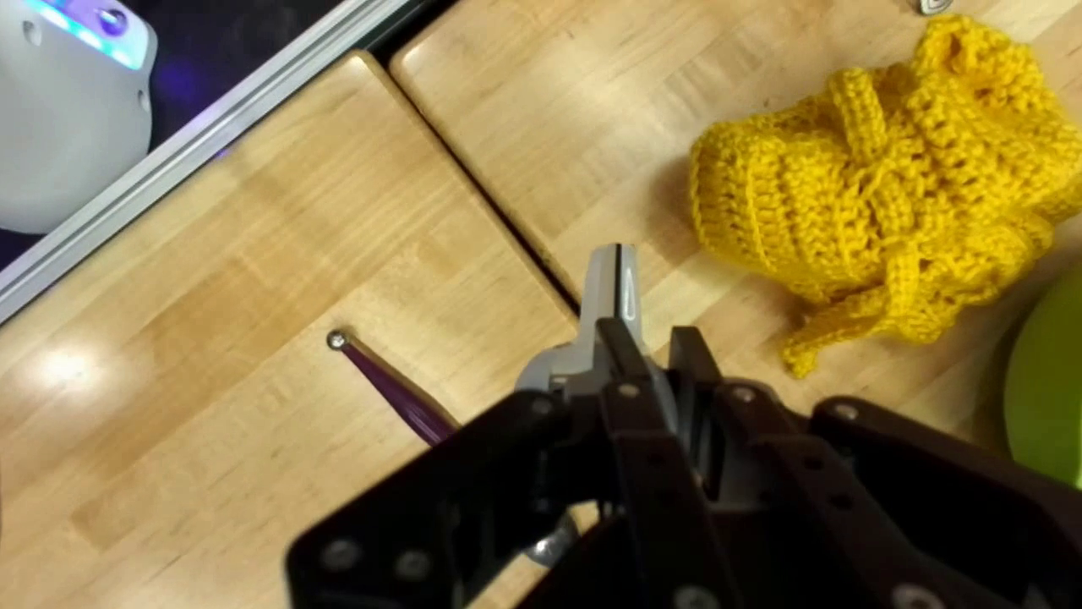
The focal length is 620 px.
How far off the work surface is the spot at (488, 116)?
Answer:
~0.0 cm.
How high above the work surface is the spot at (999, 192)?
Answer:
~9.0 cm.
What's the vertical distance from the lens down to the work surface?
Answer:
~32.5 cm.
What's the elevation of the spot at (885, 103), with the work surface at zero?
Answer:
~7.3 cm.
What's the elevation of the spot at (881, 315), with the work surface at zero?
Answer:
~6.3 cm.
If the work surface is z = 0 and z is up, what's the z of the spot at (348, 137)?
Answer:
~0.0 cm.
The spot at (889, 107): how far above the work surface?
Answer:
~7.6 cm.
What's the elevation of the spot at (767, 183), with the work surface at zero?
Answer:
~7.1 cm.
